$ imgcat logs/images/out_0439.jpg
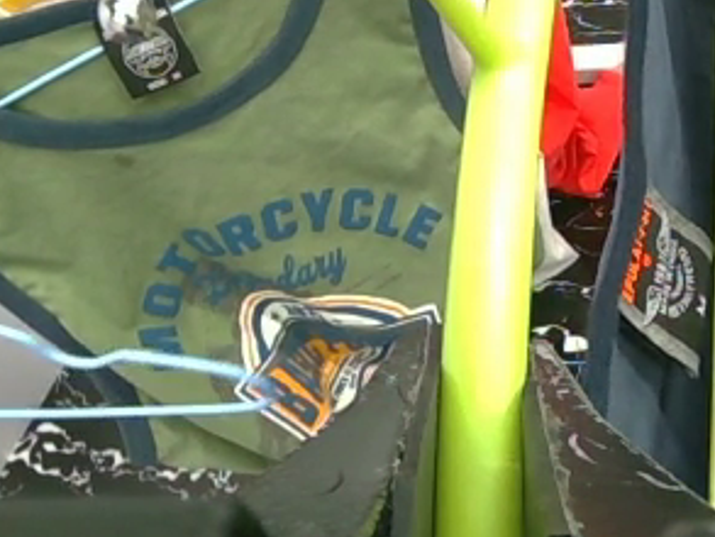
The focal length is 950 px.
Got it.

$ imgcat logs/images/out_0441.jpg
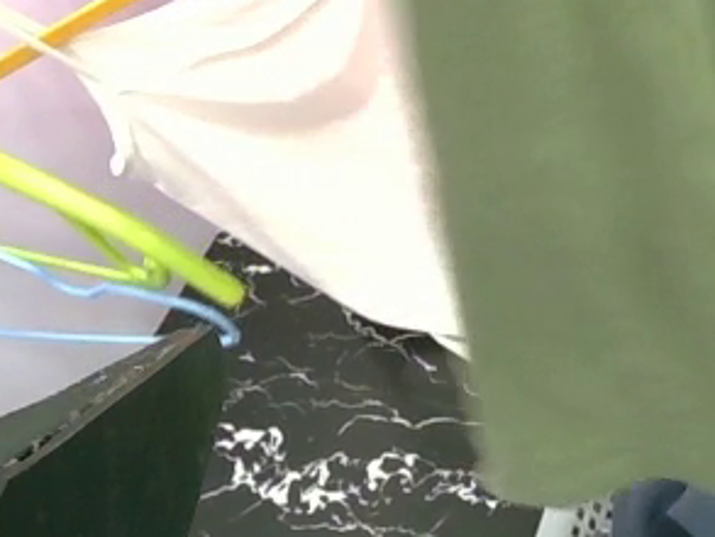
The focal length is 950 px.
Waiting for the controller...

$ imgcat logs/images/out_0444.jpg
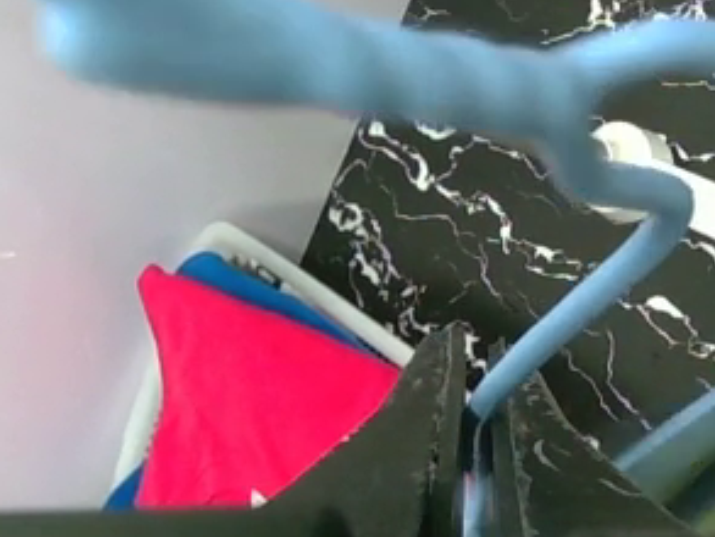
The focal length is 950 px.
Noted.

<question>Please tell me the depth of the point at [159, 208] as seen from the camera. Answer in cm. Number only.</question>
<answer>74</answer>
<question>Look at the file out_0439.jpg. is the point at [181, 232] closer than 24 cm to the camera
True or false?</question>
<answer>False</answer>
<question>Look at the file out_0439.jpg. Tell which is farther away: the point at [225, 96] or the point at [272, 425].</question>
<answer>point at [272, 425]</answer>
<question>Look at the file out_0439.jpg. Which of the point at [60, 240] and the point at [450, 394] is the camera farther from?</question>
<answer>point at [60, 240]</answer>
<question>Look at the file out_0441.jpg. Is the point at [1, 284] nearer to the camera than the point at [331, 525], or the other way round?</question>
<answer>point at [331, 525]</answer>
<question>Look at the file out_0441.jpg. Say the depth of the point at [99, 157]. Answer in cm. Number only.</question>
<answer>90</answer>
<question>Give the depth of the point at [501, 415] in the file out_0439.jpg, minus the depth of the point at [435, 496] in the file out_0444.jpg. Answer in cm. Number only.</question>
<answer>3</answer>
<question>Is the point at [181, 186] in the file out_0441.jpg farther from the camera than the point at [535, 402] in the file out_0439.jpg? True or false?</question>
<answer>True</answer>
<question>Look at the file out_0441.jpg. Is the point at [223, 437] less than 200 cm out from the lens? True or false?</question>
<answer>True</answer>
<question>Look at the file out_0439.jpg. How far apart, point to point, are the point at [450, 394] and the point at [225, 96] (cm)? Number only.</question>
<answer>43</answer>
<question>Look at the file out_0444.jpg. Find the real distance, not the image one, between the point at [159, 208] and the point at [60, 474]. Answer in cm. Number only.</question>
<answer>23</answer>
